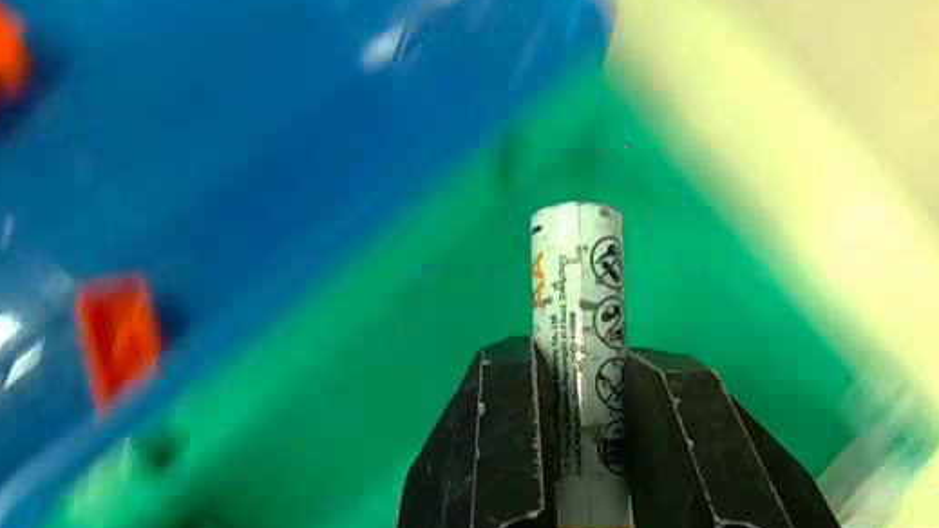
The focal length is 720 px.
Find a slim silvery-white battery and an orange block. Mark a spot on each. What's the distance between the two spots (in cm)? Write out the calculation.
Slim silvery-white battery: pixel (576, 237), depth ≈ 10.4 cm
Orange block: pixel (122, 340), depth ≈ 17.5 cm
Offset in the image plane ≈ 10.8 cm
Depth offset = 17.5 - 10.4 = 7.1 cm
Total distance = sqrt(offset in the image plane^2 + depth offset^2) = sqrt(10.8^2 + 7.1^2) = 12.9 cm
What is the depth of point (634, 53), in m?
0.21
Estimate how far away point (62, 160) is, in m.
0.19
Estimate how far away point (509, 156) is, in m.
0.14
